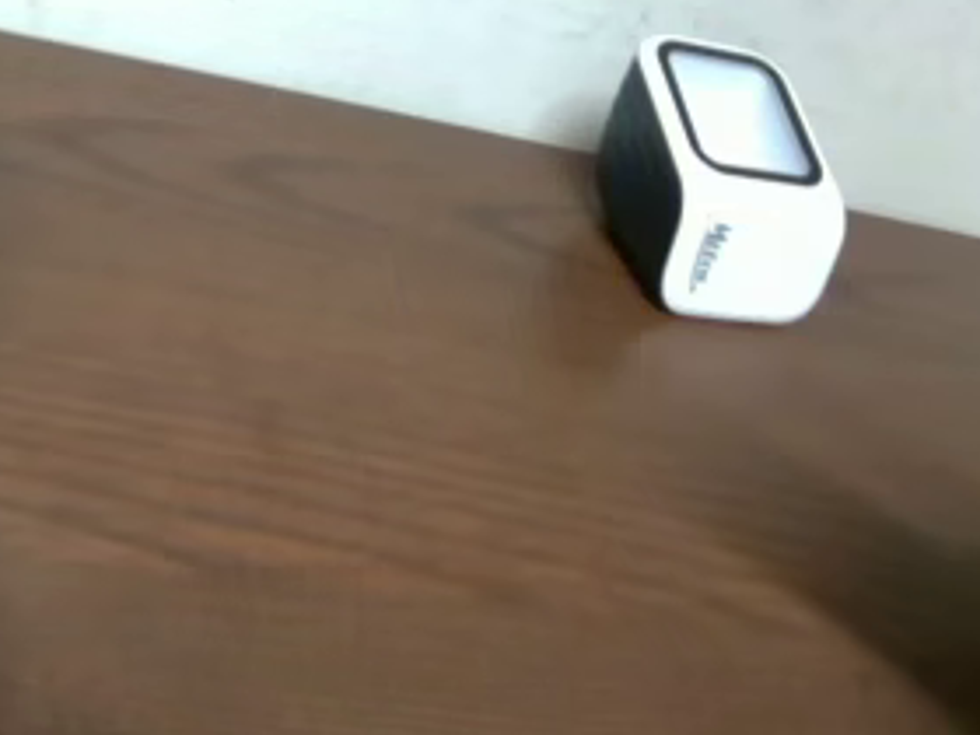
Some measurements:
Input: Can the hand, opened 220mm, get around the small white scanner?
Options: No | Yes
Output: Yes
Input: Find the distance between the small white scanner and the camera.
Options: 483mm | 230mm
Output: 483mm
